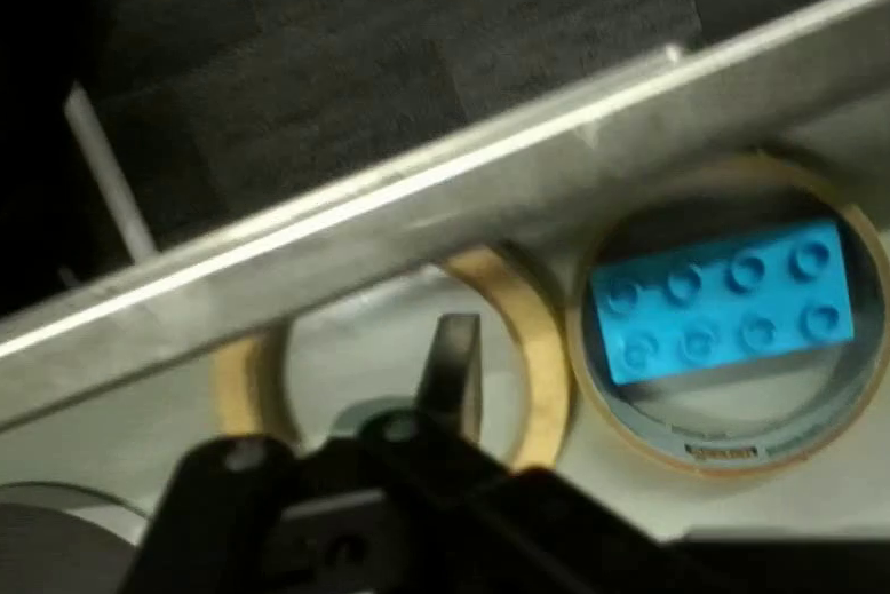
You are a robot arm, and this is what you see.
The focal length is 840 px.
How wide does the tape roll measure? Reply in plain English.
Best guess: 8.5 cm.
